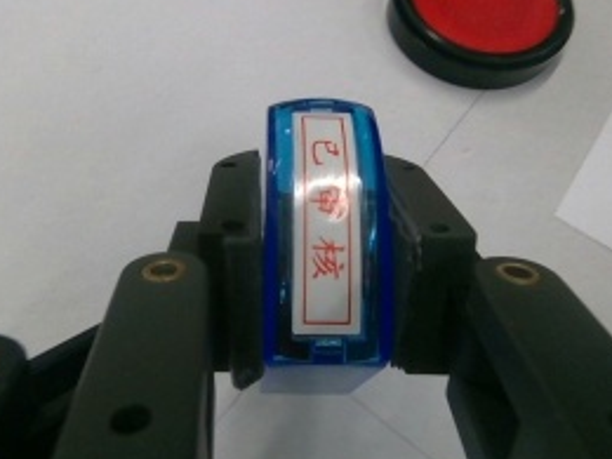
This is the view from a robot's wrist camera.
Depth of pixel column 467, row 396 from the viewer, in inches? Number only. 3.3
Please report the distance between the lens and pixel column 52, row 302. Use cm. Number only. 15.1
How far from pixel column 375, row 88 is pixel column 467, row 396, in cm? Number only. 13.6
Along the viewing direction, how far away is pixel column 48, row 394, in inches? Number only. 2.7
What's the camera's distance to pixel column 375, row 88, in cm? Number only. 19.3
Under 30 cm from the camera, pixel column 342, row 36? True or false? true
